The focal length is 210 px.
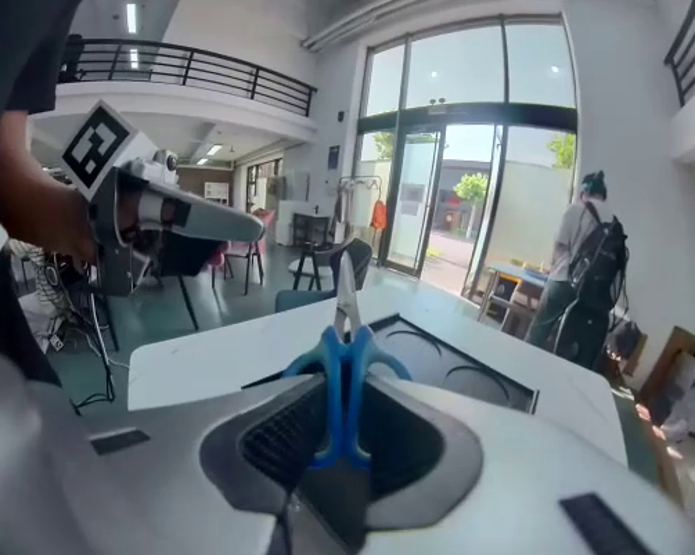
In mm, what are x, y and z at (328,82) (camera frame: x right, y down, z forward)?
(-390, -3965, 3292)

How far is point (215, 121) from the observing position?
2.60 meters

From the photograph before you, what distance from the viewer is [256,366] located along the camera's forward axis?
0.31 m

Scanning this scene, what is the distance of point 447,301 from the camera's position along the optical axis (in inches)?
104.12

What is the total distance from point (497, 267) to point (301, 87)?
480.6cm

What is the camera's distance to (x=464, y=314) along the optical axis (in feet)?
7.71

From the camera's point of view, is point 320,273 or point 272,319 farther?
point 320,273

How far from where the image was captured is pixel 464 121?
226.1 cm

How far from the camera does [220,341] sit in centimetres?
34.5

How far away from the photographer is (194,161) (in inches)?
178.86

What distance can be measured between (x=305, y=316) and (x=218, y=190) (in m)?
6.35

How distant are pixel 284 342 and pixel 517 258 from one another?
9.827ft

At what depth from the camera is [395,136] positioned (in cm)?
298.7

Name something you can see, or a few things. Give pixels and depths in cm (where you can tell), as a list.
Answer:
- scissors (348, 331)
- container (457, 367): 25.8 cm

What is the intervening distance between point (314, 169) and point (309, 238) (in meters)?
1.47

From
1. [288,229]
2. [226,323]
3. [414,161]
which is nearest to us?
[226,323]

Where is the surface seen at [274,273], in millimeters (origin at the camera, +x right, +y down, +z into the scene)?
(-1030, -56, 2869)

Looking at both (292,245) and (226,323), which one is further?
(292,245)
